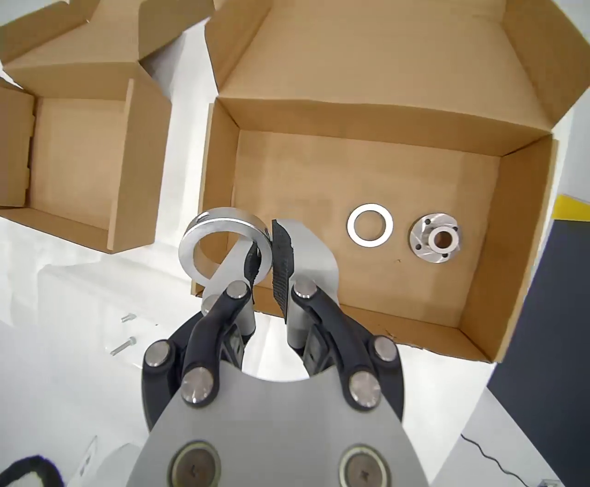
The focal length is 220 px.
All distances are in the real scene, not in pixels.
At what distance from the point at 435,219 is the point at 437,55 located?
17.7cm

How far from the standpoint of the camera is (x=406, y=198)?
25.6 centimetres

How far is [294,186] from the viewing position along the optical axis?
0.28 meters

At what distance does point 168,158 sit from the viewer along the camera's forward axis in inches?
12.63

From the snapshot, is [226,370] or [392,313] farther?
[392,313]

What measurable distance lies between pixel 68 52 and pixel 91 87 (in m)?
0.06

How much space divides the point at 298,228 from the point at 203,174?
164 mm

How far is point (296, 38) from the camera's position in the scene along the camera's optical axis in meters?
0.24

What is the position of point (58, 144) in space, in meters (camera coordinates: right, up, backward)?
(-0.389, 0.161, -0.360)

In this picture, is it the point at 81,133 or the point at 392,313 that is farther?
the point at 81,133

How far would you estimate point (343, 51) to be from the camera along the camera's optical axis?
0.23 meters

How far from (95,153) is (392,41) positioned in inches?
17.68

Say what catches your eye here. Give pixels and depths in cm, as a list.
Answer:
- round machined flange hub [422, 240]: 24.6 cm
- thin flat washer [351, 225]: 26.1 cm

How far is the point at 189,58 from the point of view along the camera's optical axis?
0.30 metres

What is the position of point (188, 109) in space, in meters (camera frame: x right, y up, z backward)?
(-0.136, 0.180, -0.307)

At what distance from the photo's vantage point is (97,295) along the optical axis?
1.227 feet

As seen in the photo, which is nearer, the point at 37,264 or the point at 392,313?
the point at 392,313

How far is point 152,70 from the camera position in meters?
0.31
